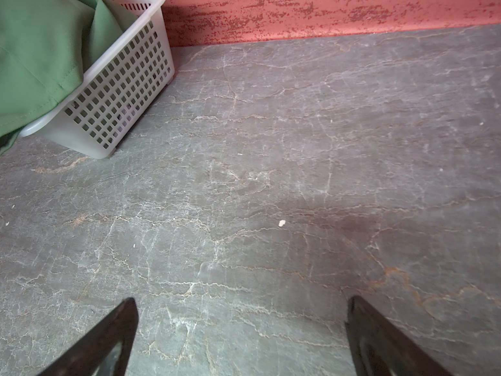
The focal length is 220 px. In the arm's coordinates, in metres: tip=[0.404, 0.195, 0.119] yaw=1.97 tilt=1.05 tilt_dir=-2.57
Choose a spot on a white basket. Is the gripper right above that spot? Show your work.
White basket: at (120, 99)
Spot straight below the gripper: (276, 323)
Error right in the image ~ -0.185 m
Error up in the image ~ 0.252 m
Image right, in the arm's axes = (cos(yaw), sin(yaw)) = (cos(1.97), sin(1.97)) = (-0.389, 0.921)
Image up, in the arm's axes = (-sin(yaw), cos(yaw)) = (-0.921, -0.389)
Move = error right * image right + error up * image up = -0.185 * (-0.389, 0.921) + 0.252 * (-0.921, -0.389) = (-0.160, -0.268) m
New position = tip + move = (0.404, 0.195) + (-0.160, -0.268) = (0.244, -0.073) m
Length of the move = sqrt((-0.160)**2 + (-0.268)**2) = 0.312 m
Lined up (within 0.02 m)? 0.312 >= 0.02, so no
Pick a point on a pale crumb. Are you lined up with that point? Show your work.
Pale crumb: at (282, 223)
Spot straight below the gripper: (276, 323)
Error right in the image ~ 0.014 m
Error up in the image ~ 0.081 m
Image right, in the arm's axes = (cos(yaw), sin(yaw)) = (cos(1.97), sin(1.97)) = (-0.389, 0.921)
Image up, in the arm's axes = (-sin(yaw), cos(yaw)) = (-0.921, -0.389)
Move = error right * image right + error up * image up = 0.014 * (-0.389, 0.921) + 0.081 * (-0.921, -0.389) = (-0.080, -0.019) m
New position = tip + move = (0.404, 0.195) + (-0.080, -0.019) = (0.324, 0.176) m
Length of the move = sqrt((-0.080)**2 + (-0.019)**2) = 0.082 m
Lined up (within 0.02 m)? 0.082 >= 0.02, so no
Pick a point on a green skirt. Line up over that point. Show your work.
Green skirt: at (9, 59)
Spot straight below the gripper: (276, 323)
Error right in the image ~ -0.240 m
Error up in the image ~ 0.223 m
Image right, in the arm's axes = (cos(yaw), sin(yaw)) = (cos(1.97), sin(1.97)) = (-0.389, 0.921)
Image up, in the arm's axes = (-sin(yaw), cos(yaw)) = (-0.921, -0.389)
Move = error right * image right + error up * image up = -0.240 * (-0.389, 0.921) + 0.223 * (-0.921, -0.389) = (-0.112, -0.308) m
New position = tip + move = (0.404, 0.195) + (-0.112, -0.308) = (0.292, -0.113) m
Length of the move = sqrt((-0.112)**2 + (-0.308)**2) = 0.328 m
Already lined up (within 0.02 m)? 0.328 >= 0.02, so no
